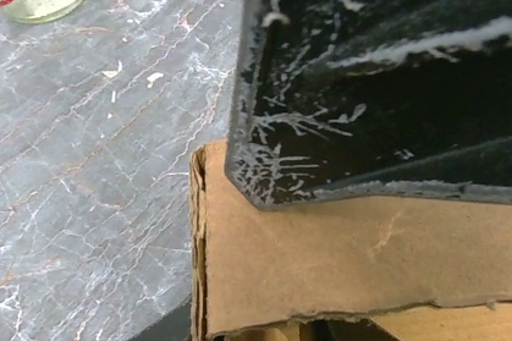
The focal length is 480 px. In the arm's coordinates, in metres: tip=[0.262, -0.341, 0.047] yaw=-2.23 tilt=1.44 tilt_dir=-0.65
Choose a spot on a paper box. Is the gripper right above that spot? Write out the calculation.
Paper box: pixel (475, 284)
Where the gripper would land: (275, 316)
Error right in the picture: about 0.043 m
Error up in the picture: about -0.030 m, after correcting for the viewing angle (in raw pixels, the point is above the landing spot)
Picture right, in the arm's axes = (cos(yaw), sin(yaw)) = (cos(-2.23), sin(-2.23)) = (-0.612, -0.790)
Picture up, in the arm's axes = (-sin(yaw), cos(yaw)) = (0.790, -0.612)
Move = error right * picture right + error up * picture up = 0.043 * (-0.612, -0.790) + (-0.030) * (0.790, -0.612) = (-0.050, -0.016) m
Target = tip + move = (0.262, -0.341) + (-0.050, -0.016) = (0.212, -0.357) m
Length of the move = sqrt((-0.050)^2 + (-0.016)^2) = 0.052 m
Lined up (within 0.02 m)? 0.052 >= 0.02, so no
